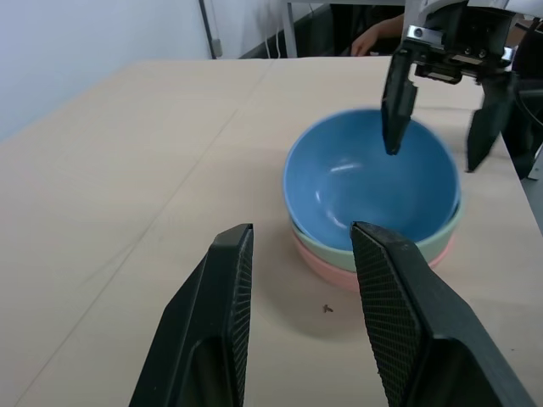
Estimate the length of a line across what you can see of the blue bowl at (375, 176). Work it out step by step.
True span ≈ 12.7 cm
Edges: (284, 188), (455, 167)
Span in pixels = sqrt((455 - 284)^2 + (188 - 167)^2) = 172 px
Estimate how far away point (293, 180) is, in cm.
28.0
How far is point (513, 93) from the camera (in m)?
0.227
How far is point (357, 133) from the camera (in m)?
0.291
